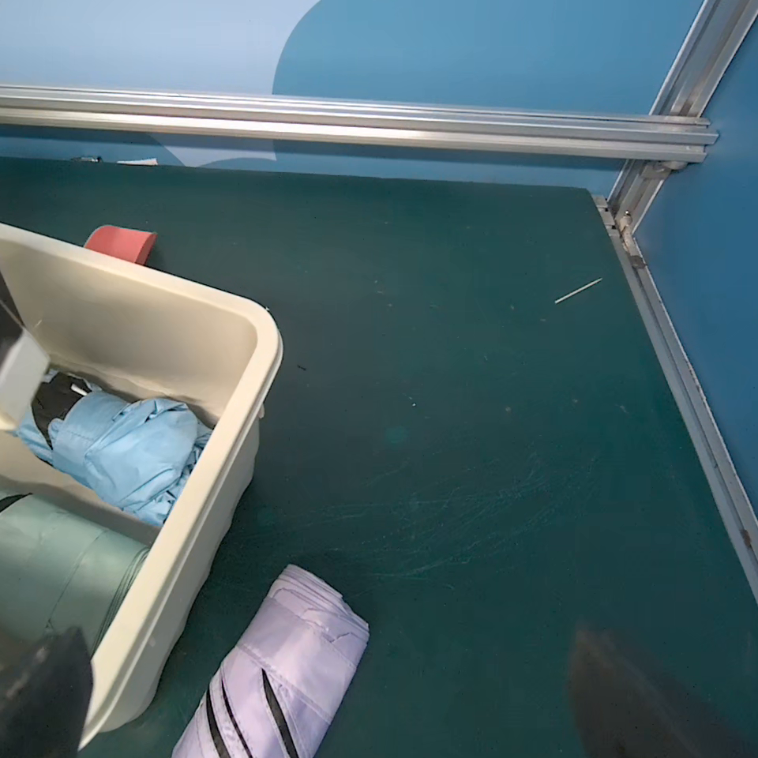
A box must be placed so both the lilac umbrella seen at (x=262, y=707) and the blue umbrella seen at (x=122, y=444) are to its left in the image. Which one should it sit just beside, the lilac umbrella seen at (x=262, y=707) or the blue umbrella seen at (x=122, y=444)?
A. the lilac umbrella
B. the blue umbrella
Answer: A. the lilac umbrella
If this image were projected onto a thin translucent screen, which side of the blue umbrella seen at (x=122, y=444) would the lilac umbrella seen at (x=262, y=707) seem to be on, right or left, to someone standing behind the screen?
A. right
B. left
Answer: B. left
